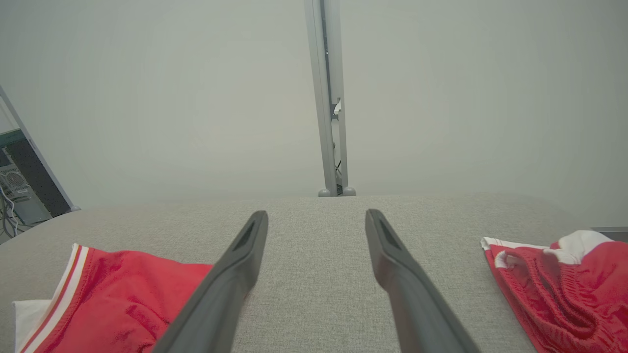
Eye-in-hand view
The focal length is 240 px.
Prompt: Is pixel (x=555, y=85) located more distant from the camera compared to pixel (x=46, y=242)? Return a boolean.
Response: True

Prompt: Is pixel (x=345, y=256) located more distant from the camera compared to pixel (x=146, y=30)? Return a boolean.
Response: False

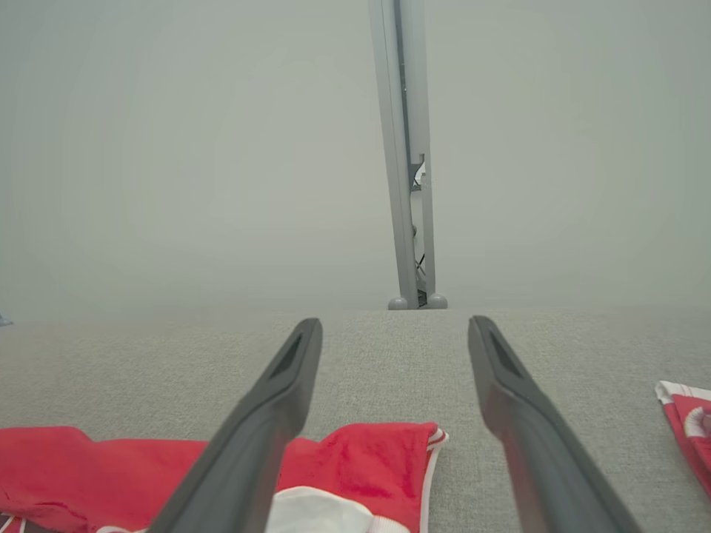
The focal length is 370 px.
Prompt: Is pixel (x=152, y=135) located more distant from the camera compared to pixel (x=304, y=53)? Return a boolean.
Response: True

Prompt: Is pixel (x=230, y=250) located more distant from the camera compared to pixel (x=536, y=37)? Return a boolean.
Response: True

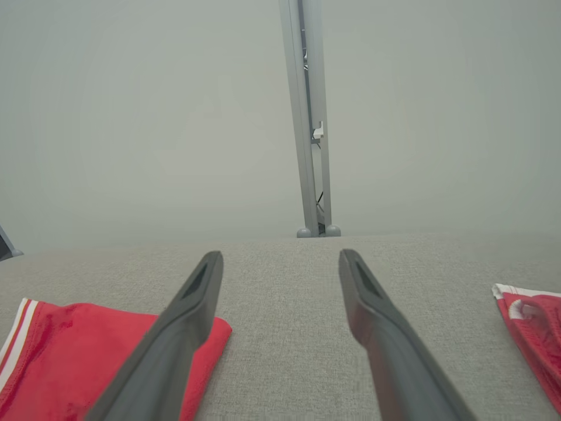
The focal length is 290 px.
Prompt: Is pixel (x=239, y=61) located more distant from the camera compared to pixel (x=326, y=361)? Return a boolean.
Response: True

Prompt: Is pixel (x=111, y=25) located more distant from the camera compared to pixel (x=329, y=301)? Return a boolean.
Response: True

